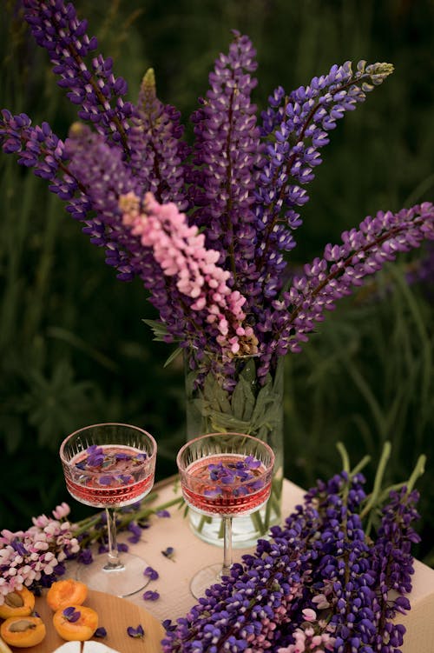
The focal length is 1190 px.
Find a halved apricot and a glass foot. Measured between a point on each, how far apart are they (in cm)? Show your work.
Halved apricot: pixel (75, 623), depth ≈ 113.9 cm
Glass foot: pixel (115, 576), depth ≈ 126.7 cm
Gap across the image ≈ 3.2 cm
Depth gap = 126.7 - 113.9 = 12.8 cm
Distance = √(gap across the image² + depth gap²) = √(3.2² + 12.8²) = 13.2 cm
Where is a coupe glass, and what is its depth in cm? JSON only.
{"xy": [110, 488], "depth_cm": 115.8}
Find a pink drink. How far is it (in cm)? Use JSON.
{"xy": [109, 476], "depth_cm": 116.2}
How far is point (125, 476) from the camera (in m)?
1.17
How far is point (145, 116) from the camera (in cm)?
105.5
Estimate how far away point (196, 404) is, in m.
1.25
